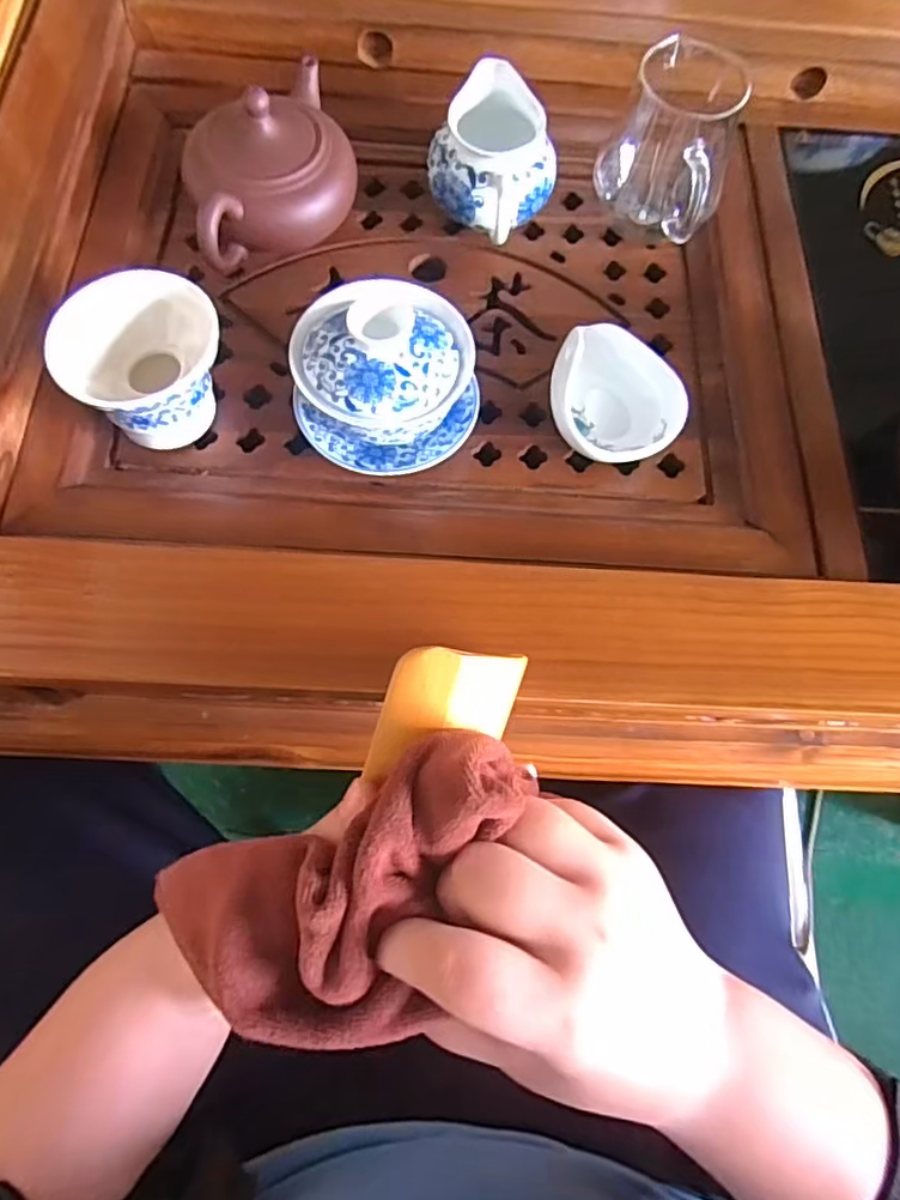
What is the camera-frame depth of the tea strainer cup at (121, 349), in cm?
36.9
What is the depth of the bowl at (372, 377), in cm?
36.4
